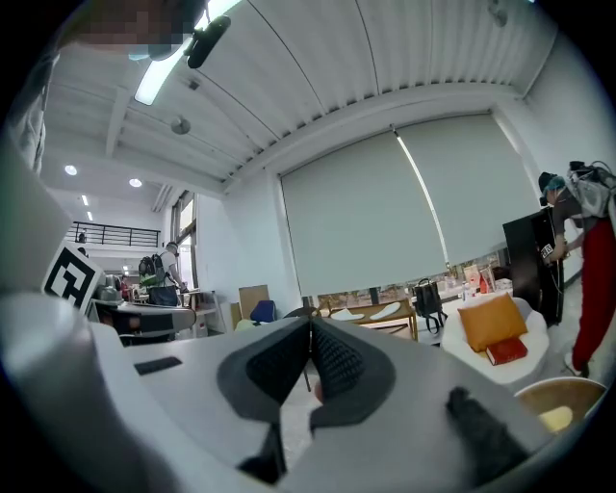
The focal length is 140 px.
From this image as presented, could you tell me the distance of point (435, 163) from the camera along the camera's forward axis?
4.078ft

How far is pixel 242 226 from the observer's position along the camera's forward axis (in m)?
2.192

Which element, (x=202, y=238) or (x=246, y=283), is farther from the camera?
(x=202, y=238)

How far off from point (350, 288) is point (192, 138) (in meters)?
2.886

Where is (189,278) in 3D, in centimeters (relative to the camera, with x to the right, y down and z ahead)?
(-375.2, 100.3, 367.1)

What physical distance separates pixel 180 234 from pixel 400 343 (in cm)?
605.8

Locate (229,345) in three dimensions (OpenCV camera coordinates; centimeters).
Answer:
(-4.2, 5.1, 6.1)

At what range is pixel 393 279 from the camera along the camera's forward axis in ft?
4.644

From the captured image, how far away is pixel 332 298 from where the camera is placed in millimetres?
1981

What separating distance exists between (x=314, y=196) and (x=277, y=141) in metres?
1.064

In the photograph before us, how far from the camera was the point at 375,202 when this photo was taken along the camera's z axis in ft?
5.057

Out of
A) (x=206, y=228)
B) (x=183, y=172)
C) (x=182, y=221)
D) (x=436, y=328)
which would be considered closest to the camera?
(x=436, y=328)

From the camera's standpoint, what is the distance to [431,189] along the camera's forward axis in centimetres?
127.7

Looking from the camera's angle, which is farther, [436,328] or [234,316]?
[234,316]

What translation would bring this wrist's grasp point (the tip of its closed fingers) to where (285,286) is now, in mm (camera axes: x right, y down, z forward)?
(-309, 450, 1660)

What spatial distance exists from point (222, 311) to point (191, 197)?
13.804ft

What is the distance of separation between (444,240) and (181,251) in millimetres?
6325

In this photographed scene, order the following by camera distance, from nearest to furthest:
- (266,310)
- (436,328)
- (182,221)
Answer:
1. (436,328)
2. (266,310)
3. (182,221)

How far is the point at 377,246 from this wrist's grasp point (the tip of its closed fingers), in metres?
1.588

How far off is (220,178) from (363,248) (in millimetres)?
2787

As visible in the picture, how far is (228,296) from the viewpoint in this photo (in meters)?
2.286

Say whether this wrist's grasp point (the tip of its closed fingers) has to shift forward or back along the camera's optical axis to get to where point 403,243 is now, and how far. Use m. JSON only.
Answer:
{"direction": "forward", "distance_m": 1.287}

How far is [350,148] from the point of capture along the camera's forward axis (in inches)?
66.85

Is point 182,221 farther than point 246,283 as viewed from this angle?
Yes

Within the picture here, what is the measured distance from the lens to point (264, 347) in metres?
0.064

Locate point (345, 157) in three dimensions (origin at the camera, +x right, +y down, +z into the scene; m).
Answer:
(0.456, -1.180, 1.730)

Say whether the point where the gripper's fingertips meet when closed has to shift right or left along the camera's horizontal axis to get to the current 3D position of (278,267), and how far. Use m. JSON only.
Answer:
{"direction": "left", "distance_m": 0.402}
